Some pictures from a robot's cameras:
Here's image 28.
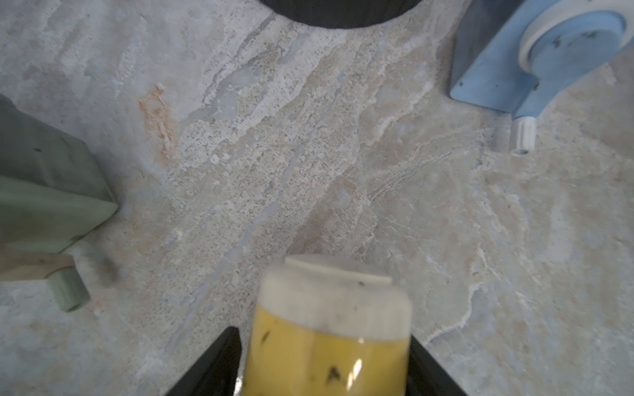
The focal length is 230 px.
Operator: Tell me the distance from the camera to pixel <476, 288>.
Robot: About 136 mm
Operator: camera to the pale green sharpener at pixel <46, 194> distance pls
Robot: About 102 mm
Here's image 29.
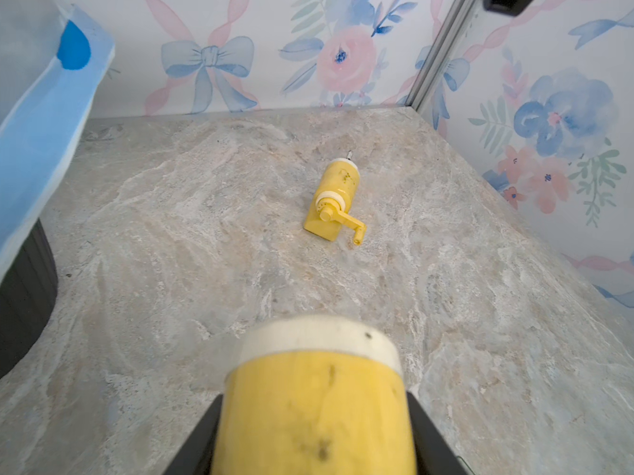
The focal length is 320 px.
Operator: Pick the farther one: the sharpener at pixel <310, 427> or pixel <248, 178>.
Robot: Pixel <248, 178>
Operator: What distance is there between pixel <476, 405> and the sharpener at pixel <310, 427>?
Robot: About 364 mm
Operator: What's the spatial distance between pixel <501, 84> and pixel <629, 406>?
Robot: About 534 mm
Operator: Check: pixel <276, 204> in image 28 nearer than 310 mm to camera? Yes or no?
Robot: Yes
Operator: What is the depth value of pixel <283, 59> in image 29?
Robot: About 549 mm
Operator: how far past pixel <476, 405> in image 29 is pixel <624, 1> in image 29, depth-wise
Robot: About 109 mm
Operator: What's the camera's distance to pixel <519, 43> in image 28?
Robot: About 113 mm
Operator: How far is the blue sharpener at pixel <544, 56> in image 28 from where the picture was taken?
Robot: About 102 mm
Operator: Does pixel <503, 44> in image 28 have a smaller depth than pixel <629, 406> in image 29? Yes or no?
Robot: Yes
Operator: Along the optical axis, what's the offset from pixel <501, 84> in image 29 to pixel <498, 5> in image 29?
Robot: About -518 mm
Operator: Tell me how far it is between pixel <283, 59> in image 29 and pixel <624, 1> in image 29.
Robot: About 522 mm
